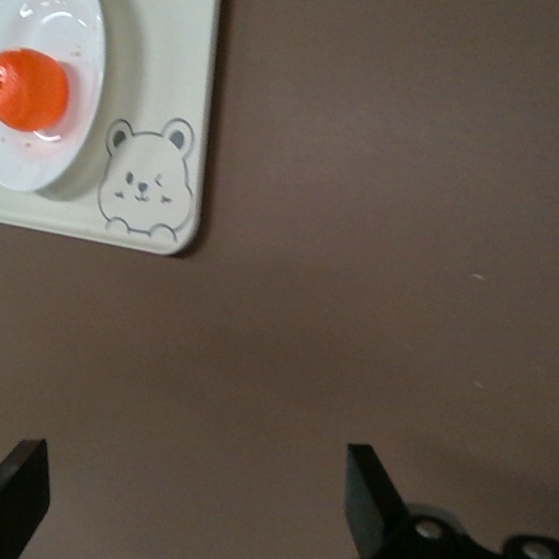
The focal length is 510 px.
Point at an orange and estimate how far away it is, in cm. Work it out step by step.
Position in the image: (29, 88)
Opposite edges: (28, 48), (28, 132)
Apparent span = 132 − 48 = 84 px
True span ≈ 7.2 cm
Distance = focal length × true span ÷ apparent span = 510 × 7.2 ÷ 84 = 43.7 cm
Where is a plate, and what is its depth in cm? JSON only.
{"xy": [55, 1], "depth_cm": 47.6}
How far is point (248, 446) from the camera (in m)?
0.394
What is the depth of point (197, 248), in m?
0.413
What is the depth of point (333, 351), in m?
0.349
